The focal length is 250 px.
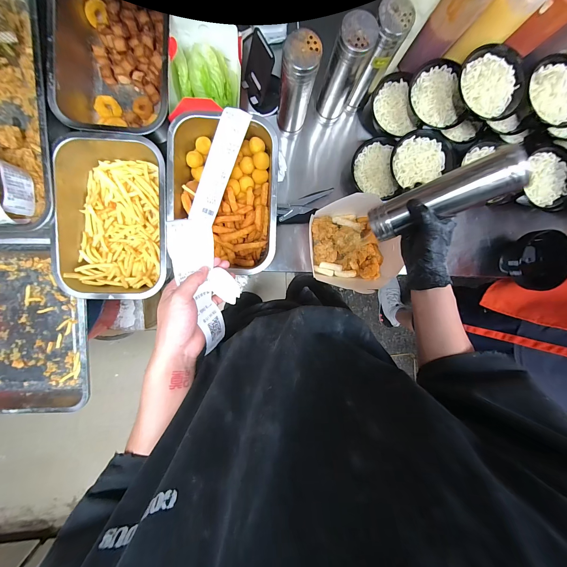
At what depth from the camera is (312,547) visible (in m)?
0.15

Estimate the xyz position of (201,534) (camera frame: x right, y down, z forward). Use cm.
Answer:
(-5.5, 16.8, 17.0)

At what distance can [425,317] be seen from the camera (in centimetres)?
40.0

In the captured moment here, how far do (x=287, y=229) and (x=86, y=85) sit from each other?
529 mm

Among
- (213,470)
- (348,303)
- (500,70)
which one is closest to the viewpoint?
(213,470)

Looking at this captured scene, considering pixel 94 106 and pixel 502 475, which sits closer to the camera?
pixel 502 475

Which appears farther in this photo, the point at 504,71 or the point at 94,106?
the point at 94,106

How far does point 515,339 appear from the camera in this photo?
67.2 cm

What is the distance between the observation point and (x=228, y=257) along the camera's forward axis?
591 mm

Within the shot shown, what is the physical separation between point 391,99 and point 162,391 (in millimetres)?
730

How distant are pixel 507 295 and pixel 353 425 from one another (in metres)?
0.78

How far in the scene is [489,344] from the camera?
0.74 metres

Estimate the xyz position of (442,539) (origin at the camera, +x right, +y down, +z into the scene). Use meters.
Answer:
(0.091, 0.146, 0.145)

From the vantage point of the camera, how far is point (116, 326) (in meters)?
0.98

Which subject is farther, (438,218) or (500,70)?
(500,70)

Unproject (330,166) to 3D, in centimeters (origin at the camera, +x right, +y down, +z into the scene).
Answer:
(15.7, -38.9, 84.6)

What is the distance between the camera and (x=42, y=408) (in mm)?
609

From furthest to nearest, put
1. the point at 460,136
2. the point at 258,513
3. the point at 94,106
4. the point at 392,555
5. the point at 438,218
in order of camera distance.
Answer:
the point at 460,136 → the point at 94,106 → the point at 438,218 → the point at 258,513 → the point at 392,555

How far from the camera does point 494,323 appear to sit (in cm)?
73.2

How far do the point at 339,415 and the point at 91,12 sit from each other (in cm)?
86.5

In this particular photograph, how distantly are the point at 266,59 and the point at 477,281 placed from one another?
0.94 m

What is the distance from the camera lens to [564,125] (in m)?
0.53

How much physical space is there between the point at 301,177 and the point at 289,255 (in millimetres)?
296
